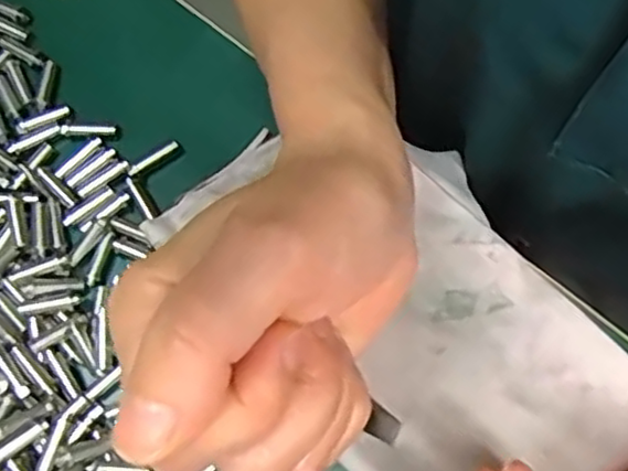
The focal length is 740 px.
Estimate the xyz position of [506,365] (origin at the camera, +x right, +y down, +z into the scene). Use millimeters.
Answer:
(64, 43, 246)

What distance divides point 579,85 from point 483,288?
94 millimetres

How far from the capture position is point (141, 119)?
0.918 ft

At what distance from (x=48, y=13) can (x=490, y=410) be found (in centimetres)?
22.8

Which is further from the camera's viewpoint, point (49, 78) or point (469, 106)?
point (49, 78)

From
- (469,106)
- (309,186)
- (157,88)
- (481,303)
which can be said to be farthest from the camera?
(157,88)

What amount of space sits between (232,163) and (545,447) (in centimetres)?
14.3

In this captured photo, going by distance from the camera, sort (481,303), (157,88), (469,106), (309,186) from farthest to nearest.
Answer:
(157,88) → (481,303) → (469,106) → (309,186)

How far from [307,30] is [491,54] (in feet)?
0.215

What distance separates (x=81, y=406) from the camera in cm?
24.4

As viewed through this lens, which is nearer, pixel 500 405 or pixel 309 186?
pixel 309 186

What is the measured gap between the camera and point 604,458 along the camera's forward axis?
9.24 inches

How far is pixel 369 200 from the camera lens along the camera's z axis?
17.1cm

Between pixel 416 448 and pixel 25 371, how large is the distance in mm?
132

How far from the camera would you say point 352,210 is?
0.167 m

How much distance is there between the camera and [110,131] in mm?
277

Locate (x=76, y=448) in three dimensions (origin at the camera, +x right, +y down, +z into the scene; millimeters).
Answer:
(-75, 67, 232)

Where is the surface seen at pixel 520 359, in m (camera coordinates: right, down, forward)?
(0.068, 0.041, 0.247)

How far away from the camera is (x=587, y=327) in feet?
0.815

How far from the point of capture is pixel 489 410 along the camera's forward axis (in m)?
0.242

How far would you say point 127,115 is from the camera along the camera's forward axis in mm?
280

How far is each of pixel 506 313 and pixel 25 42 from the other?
209mm

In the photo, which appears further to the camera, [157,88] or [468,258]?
[157,88]
